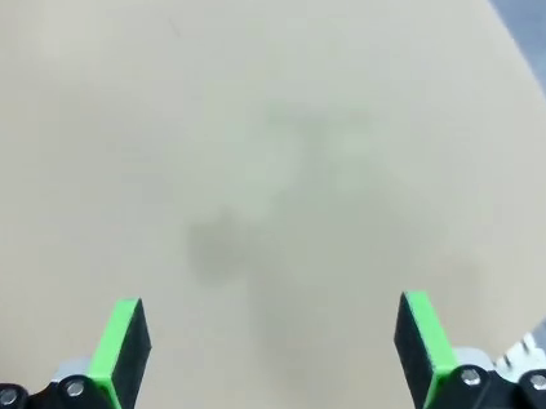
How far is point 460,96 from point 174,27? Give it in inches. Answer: About 9.4 inches.
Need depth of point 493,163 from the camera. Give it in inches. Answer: About 14.4 inches.
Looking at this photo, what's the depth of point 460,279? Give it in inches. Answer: About 14.3 inches.
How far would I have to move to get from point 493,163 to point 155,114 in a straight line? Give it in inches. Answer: About 10.9 inches.
